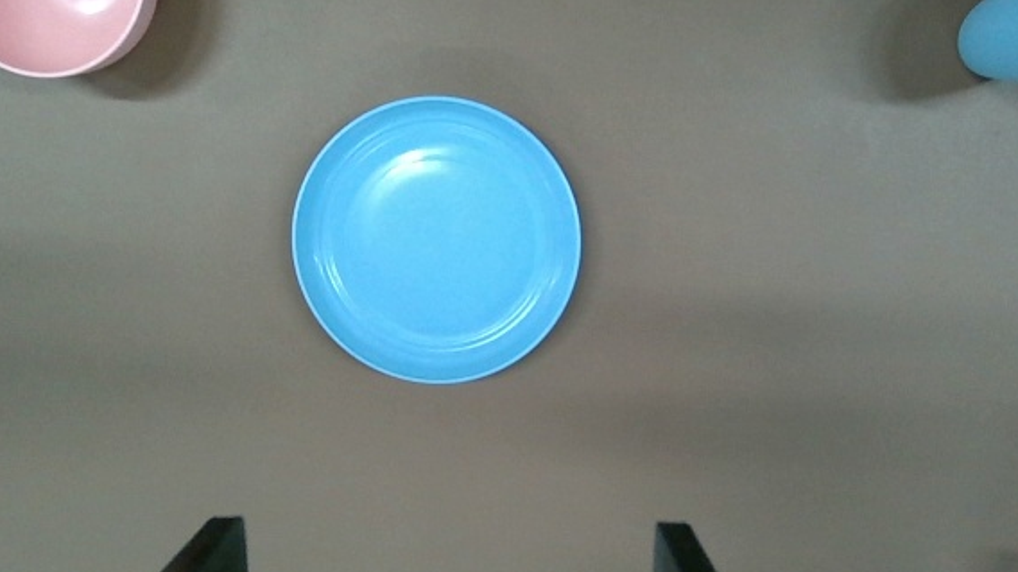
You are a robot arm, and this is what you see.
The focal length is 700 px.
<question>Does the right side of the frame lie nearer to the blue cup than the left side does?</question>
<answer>Yes</answer>
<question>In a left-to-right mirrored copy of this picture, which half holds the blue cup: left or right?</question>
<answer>Left</answer>
